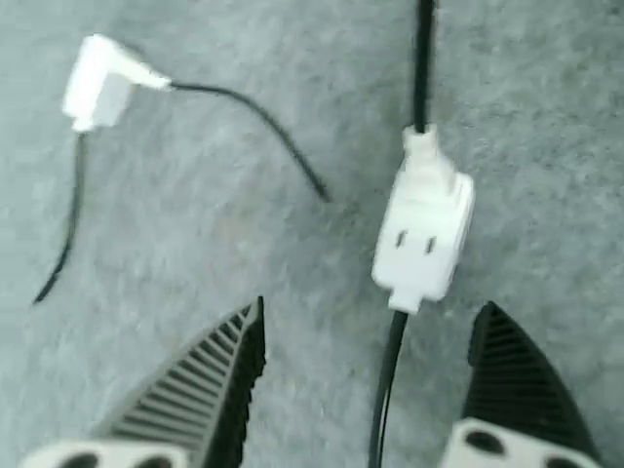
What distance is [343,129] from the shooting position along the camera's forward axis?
21.6 cm

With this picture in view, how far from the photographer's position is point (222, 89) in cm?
25.0

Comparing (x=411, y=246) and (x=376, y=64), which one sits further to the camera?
(x=376, y=64)

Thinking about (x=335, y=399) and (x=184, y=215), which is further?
(x=184, y=215)

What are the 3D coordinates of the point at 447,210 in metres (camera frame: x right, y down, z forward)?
(0.053, -0.010, 0.171)

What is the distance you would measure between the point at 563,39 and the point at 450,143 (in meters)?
0.057

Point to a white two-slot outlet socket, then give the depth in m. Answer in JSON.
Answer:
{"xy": [424, 235], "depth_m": 0.175}

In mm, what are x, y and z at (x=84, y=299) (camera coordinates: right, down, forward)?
(-151, 43, 295)

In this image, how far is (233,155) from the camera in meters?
0.244

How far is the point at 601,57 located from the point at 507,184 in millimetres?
58

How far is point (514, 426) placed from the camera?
0.078 metres

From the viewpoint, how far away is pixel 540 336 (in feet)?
0.563

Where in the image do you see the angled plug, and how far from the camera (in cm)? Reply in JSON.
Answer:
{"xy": [97, 84], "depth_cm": 26.5}

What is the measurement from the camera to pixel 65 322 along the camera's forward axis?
0.991ft

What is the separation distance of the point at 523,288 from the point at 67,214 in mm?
290

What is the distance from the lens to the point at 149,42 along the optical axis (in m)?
0.283

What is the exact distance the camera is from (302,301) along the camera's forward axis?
219 mm

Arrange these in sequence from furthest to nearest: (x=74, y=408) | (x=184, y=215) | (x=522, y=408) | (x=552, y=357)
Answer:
(x=74, y=408)
(x=184, y=215)
(x=552, y=357)
(x=522, y=408)

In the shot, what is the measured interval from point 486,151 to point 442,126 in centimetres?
2.2
